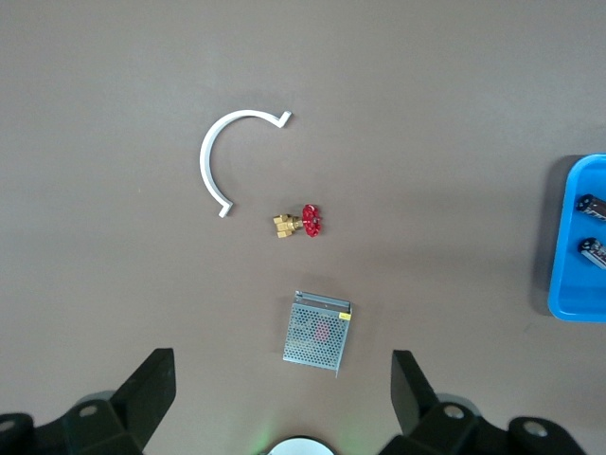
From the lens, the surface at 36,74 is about 59.8 centimetres away.
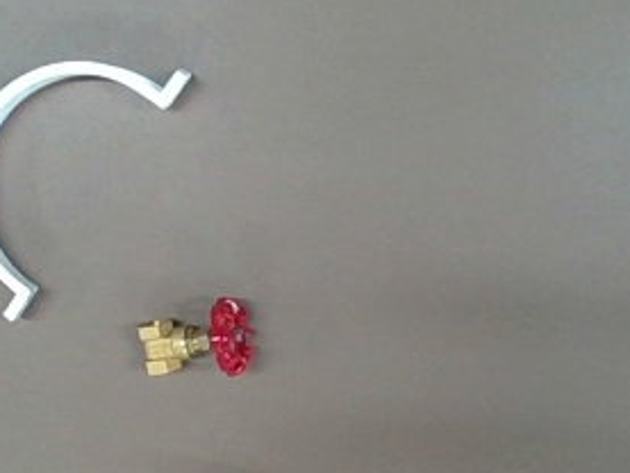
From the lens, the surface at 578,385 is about 62.0 centimetres away.
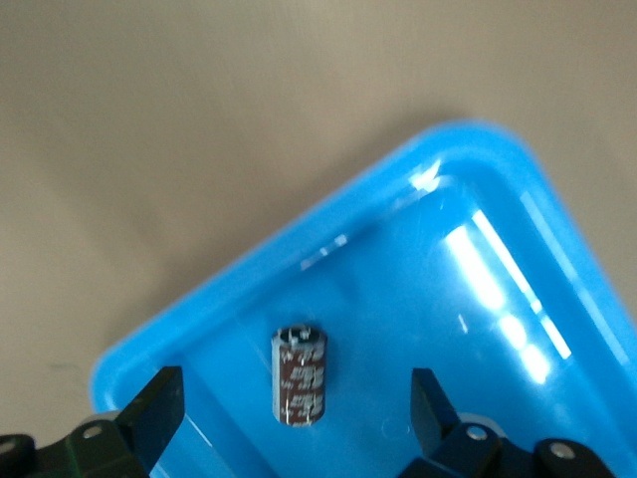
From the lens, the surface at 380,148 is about 19.8 centimetres away.
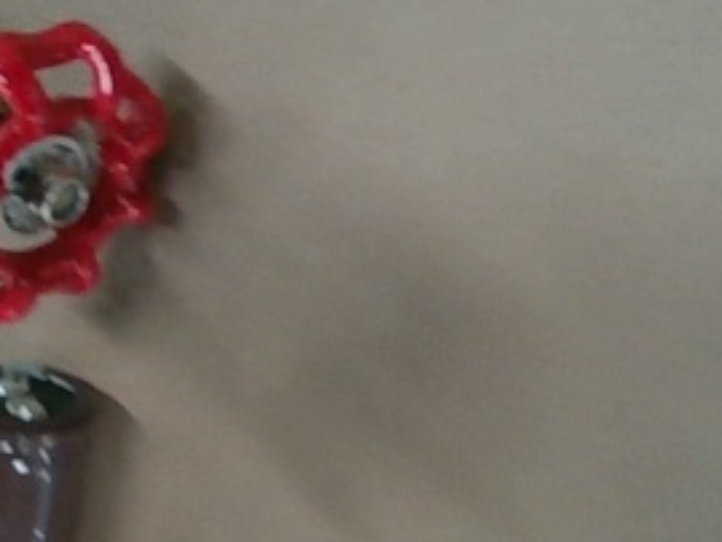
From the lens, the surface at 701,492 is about 17.4 centimetres away.
